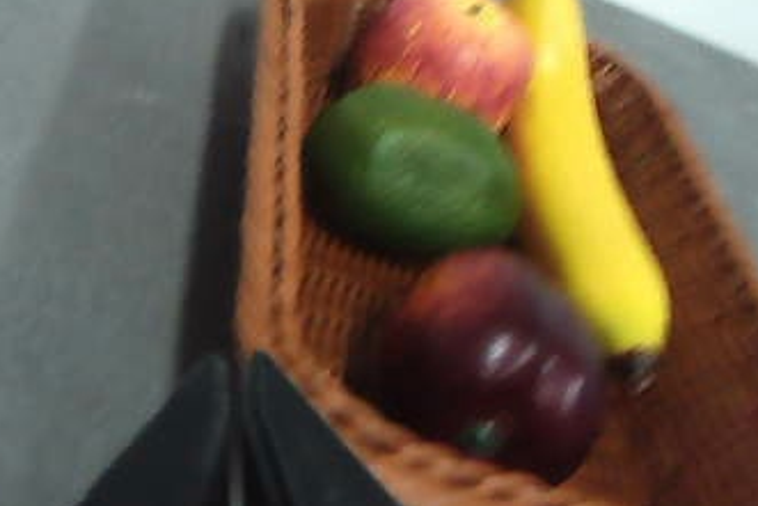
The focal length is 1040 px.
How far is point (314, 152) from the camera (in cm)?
36.2
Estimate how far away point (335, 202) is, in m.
0.36
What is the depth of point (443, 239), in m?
0.36
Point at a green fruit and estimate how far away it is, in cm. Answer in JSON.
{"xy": [411, 175], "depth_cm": 34.9}
